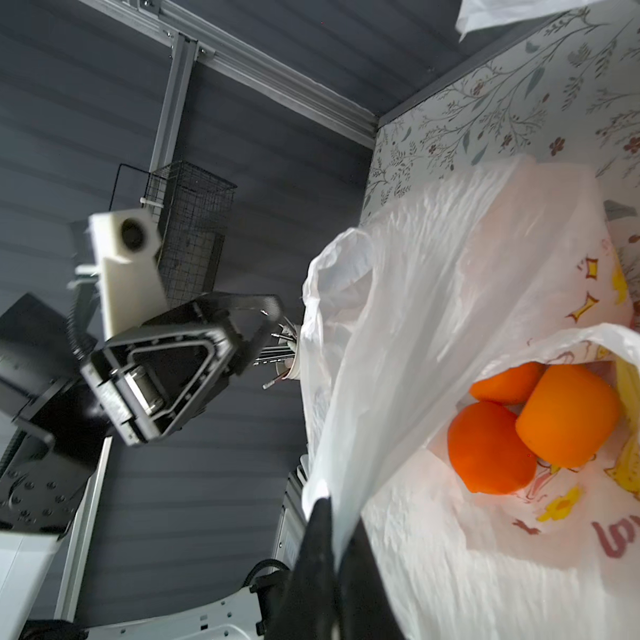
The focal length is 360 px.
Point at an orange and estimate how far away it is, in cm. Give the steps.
Location: (570, 414)
Edges: (544, 459), (594, 374)
Size in pixels = √((594 - 544)² + (459 - 374)²) = 99 px
True size ≈ 6.9 cm
Distance from the camera = focal length × true size / size in pixels = 360 × 6.9 / 99 = 25.1 cm
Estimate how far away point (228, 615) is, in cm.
43.4
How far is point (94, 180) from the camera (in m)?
0.59
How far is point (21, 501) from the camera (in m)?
0.26
